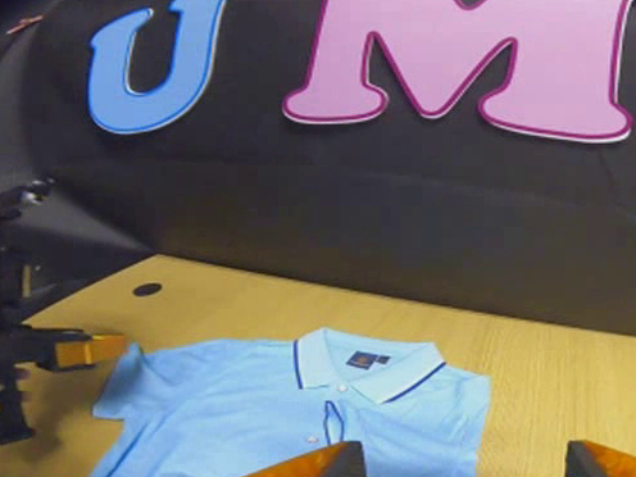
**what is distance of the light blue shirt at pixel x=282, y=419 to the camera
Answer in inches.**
14.1 inches.

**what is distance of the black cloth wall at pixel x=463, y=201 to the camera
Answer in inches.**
17.3 inches.

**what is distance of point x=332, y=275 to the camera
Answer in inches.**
24.6 inches.

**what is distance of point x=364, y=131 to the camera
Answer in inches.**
17.7 inches.

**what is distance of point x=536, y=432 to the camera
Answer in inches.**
11.7 inches.

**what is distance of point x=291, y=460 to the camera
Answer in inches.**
4.8 inches.

